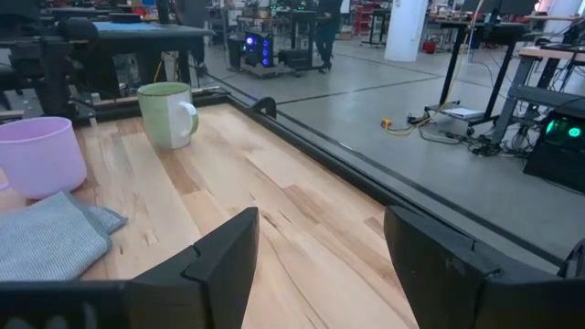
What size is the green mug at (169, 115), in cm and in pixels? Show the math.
Real size ≈ 12.1 cm
Edges: (161, 82), (178, 148)
Size in pixels = sqrt((178 - 161)^2 + (148 - 82)^2) = 68 px
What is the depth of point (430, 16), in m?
6.171
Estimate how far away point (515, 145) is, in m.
2.594
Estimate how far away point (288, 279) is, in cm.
29.5
